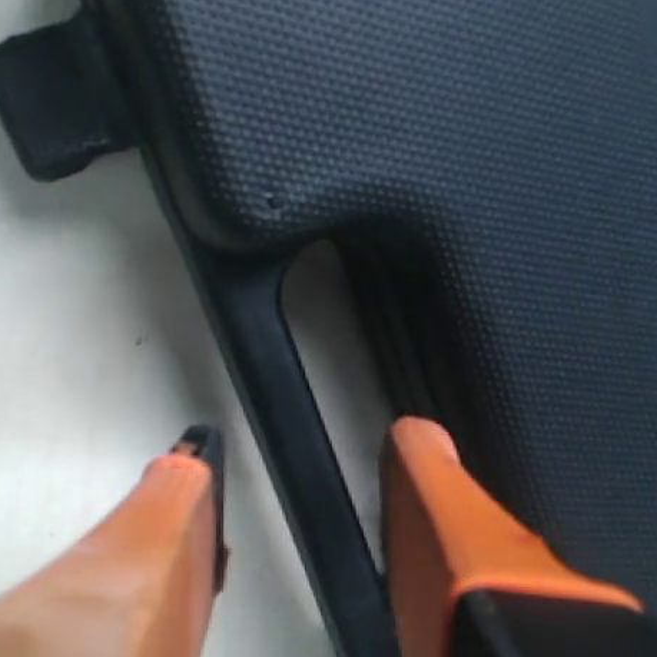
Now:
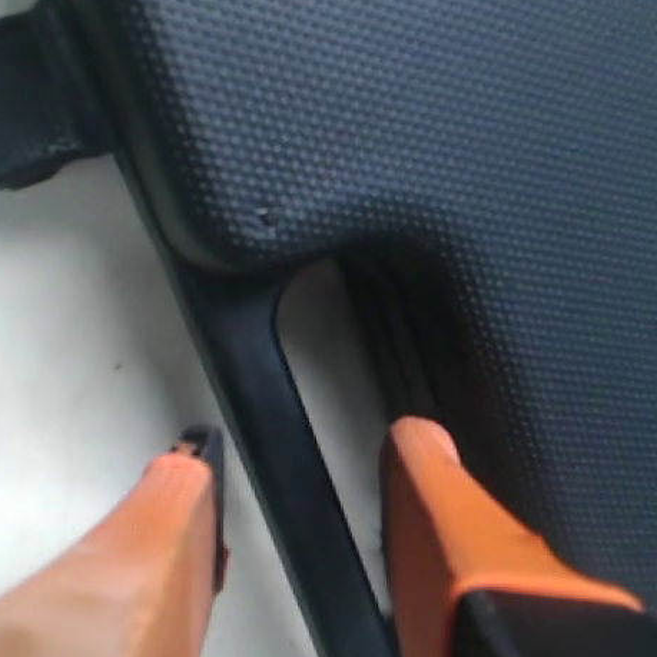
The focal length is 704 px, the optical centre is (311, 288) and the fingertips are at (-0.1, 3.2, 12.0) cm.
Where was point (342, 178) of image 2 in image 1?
[338, 166]
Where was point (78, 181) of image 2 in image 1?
[106, 174]
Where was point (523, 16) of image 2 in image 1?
[499, 22]
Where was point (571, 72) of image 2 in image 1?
[541, 71]
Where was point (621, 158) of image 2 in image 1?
[587, 148]
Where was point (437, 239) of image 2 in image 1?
[421, 221]
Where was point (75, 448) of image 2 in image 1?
[98, 420]
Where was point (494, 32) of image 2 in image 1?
[473, 36]
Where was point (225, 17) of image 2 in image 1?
[239, 27]
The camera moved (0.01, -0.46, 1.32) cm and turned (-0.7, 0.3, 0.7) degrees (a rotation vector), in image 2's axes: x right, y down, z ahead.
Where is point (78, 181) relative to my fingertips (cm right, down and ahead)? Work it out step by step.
Same point in image 1: (106, 174)
Lens distortion: small
Corrected for the turn = (106, 174) rotated by (0.7, -0.3, -0.7) degrees = (100, 168)
Parallax in x = 100 − 78 = 22 px
Pixels from centre = 100 − 311 = -211 px
Depth = (focal length × move right − pixels from centre × move ahead) ÷ parallax = (704 × 0.01 − (-211) × 1.32) ÷ 22 = (7.04 − (-278.52)) ÷ 22 = 285.56 ÷ 22 = 13.0 cm
Right of the camera = (x − centre x) × depth ÷ focal length = (78 − 311) × 13.0 ÷ 704 = -4.3 cm
Down from the camera = (y − centre y) × depth ÷ focal length = (181 − 288) × 13.0 ÷ 704 = -2.0 cm
From the fingertips = (right, down, depth) − fingertips = (-4.3, -2.0, 13.0) − (-0.1, 3.2, 12.0) = (-4.2, -5.2, 1.0) cm
Between the fingers? no
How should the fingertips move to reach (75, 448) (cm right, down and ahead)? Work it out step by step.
Same point in image 1: (98, 420)
Lens distortion: small
Corrected for the turn = (98, 420) rotated by (0.7, -0.3, -0.7) degrees = (96, 414)
Parallax in y = 414 − 448 = -34 px
Pixels from centre = 414 − 288 = 126 px
Depth = (focal length × move down − pixels from centre × move ahead) ÷ parallax = (704 × (-0.46) − 126 × 1.32) ÷ (-34) = (-323.84 − 166.32) ÷ (-34) = -490.16 ÷ (-34) = 14.4 cm
Right of the camera = (x − centre x) × depth ÷ focal length = (75 − 311) × 14.4 ÷ 704 = -4.8 cm
Down from the camera = (y − centre y) × depth ÷ focal length = (448 − 288) × 14.4 ÷ 704 = 3.3 cm
From the fingertips = (right, down, depth) − fingertips = (-4.8, 3.3, 14.4) − (-0.1, 3.2, 12.0) = (-4.7, 0.1, 2.4) cm
Between the fingers? no
